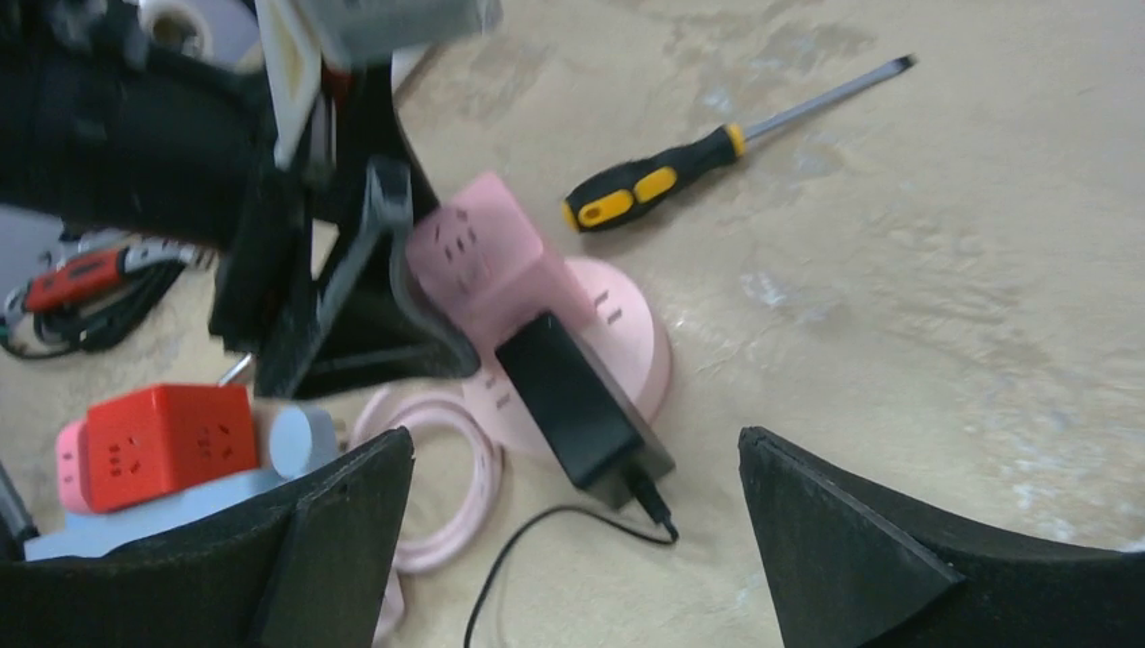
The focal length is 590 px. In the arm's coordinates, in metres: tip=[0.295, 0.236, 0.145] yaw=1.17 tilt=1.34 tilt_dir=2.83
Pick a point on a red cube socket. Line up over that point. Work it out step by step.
Red cube socket: pixel (173, 439)
Spot straight below the gripper: (692, 528)
Gap right in the picture ≈ -0.274 m
Gap up in the picture ≈ 0.058 m
Picture right, in the arm's axes = (cos(yaw), sin(yaw)) = (cos(1.17), sin(1.17)) = (0.390, 0.921)
Picture up, in the arm's axes = (-sin(yaw), cos(yaw)) = (-0.921, 0.390)
Move = gap right × picture right + gap up × picture up = -0.274 × (0.390, 0.921) + 0.058 × (-0.921, 0.390) = (-0.160, -0.230) m
New position = tip + move = (0.295, 0.236) + (-0.160, -0.230) = (0.135, 0.006) m
Length of the move = √((-0.160)² + (-0.230)²) = 0.280 m
Lined up before the move (within 0.02 m)? 0.280 ≥ 0.02, so no
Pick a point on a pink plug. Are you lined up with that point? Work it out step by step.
Pink plug: pixel (490, 270)
Spot straight below the gripper: (692, 528)
Gap right in the picture ≈ -0.051 m
Gap up in the picture ≈ 0.086 m
Picture right, in the arm's axes = (cos(yaw), sin(yaw)) = (cos(1.17), sin(1.17)) = (0.390, 0.921)
Picture up, in the arm's axes = (-sin(yaw), cos(yaw)) = (-0.921, 0.390)
Move = gap right × picture right + gap up × picture up = -0.051 × (0.390, 0.921) + 0.086 × (-0.921, 0.390) = (-0.099, -0.013) m
New position = tip + move = (0.295, 0.236) + (-0.099, -0.013) = (0.196, 0.223) m
Length of the move = √((-0.099)² + (-0.013)²) = 0.100 m
Lined up (within 0.02 m)? 0.100 ≥ 0.02, so no
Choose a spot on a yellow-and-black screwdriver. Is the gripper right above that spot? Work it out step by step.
Yellow-and-black screwdriver: pixel (629, 188)
Spot straight below the gripper: (692, 528)
Gap right in the picture ≈ -0.008 m
Gap up in the picture ≈ 0.166 m
Picture right, in the arm's axes = (cos(yaw), sin(yaw)) = (cos(1.17), sin(1.17)) = (0.390, 0.921)
Picture up, in the arm's axes = (-sin(yaw), cos(yaw)) = (-0.921, 0.390)
Move = gap right × picture right + gap up × picture up = -0.008 × (0.390, 0.921) + 0.166 × (-0.921, 0.390) = (-0.156, 0.057) m
New position = tip + move = (0.295, 0.236) + (-0.156, 0.057) = (0.139, 0.293) m
Length of the move = √((-0.156)² + 0.057²) = 0.166 m
Lined up (within 0.02 m)? 0.166 ≥ 0.02, so no
